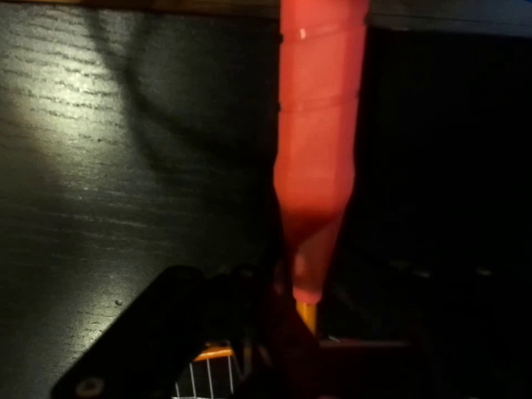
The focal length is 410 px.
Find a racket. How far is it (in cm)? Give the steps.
Pixel: (317, 133)
Edges: (277, 150), (354, 154)
Apparent size = sqrt((354 - 277)^2 + (154 - 150)^2) = 77 px
Physical size: about 2.7 cm
Distance from the camera = focal length * physical size / apparent size = 410 * 2.7 / 77 = 14.4 cm
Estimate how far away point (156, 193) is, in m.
0.184
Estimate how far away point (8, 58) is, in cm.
16.4
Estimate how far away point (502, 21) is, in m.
0.151
